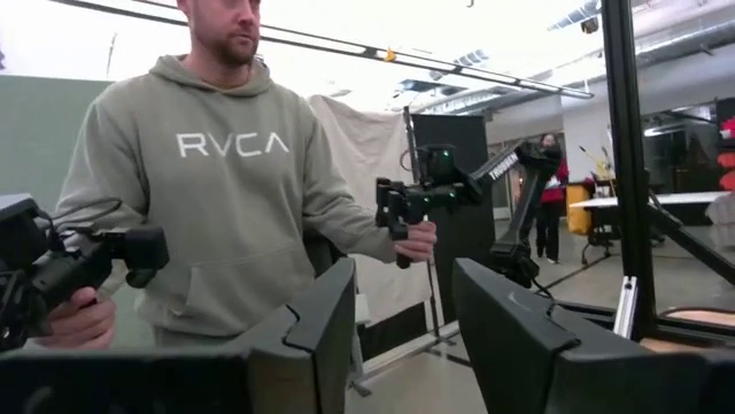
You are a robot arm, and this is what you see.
**Question:** What's the distance from my viewpoint to point 484,152? Round it. Write numbers in words.
**Answer:** three hundred twenty centimetres

**Question:** Checking: how far is point 435,374 from my camera right now? Round it. Write numbers in words.
**Answer:** two hundred twenty-eight centimetres

**Question:** Could you estimate how far point 167,312 is from the camera? Round it. Write numbers in words.
**Answer:** sixty-five centimetres

**Question:** Give the depth of point 55,123 relative to the camera. Round it. Write numbers in words.
**Answer:** one hundred twenty-nine centimetres

**Question:** camera to point 201,220 longer than camera to point 122,390?
**Answer:** yep

**Question:** Camera-to-point 517,328 range? Round it. Write numbers in words.
**Answer:** seven centimetres

**Question:** How far apart are point 55,123 and point 201,220 in real space, point to point? Round it. Write numbers in words.
**Answer:** one hundred nine centimetres

**Question:** Now find how far point 484,152 is from point 435,374. Round it. Write numbers in words.
**Answer:** one hundred eighty-six centimetres

